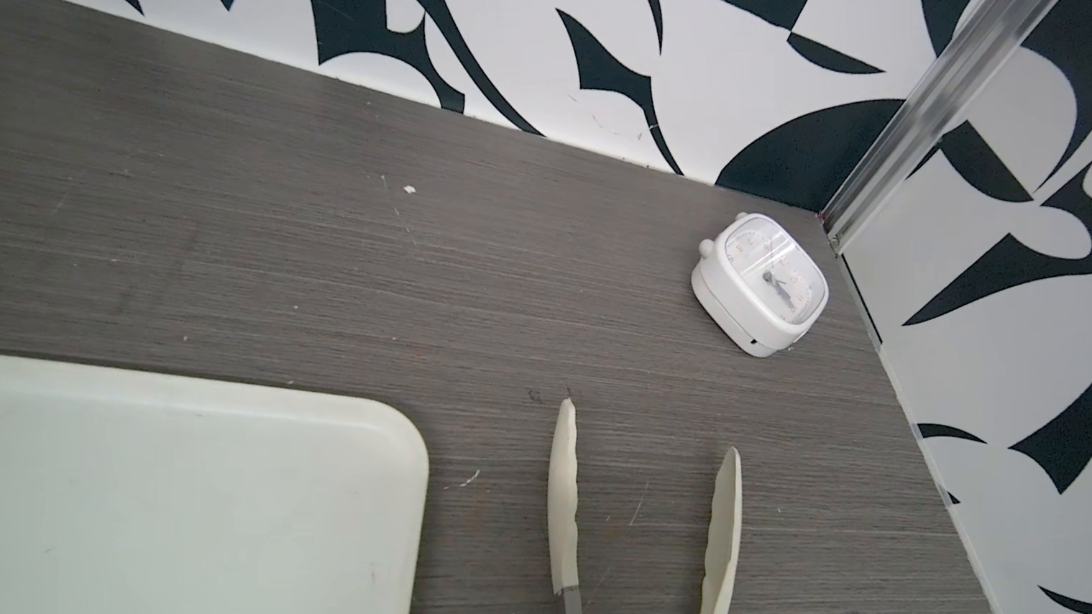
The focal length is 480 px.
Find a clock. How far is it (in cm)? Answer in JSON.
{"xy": [761, 290], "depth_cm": 33.8}
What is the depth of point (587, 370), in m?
0.309
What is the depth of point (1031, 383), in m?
0.361
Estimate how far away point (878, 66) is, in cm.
44.5
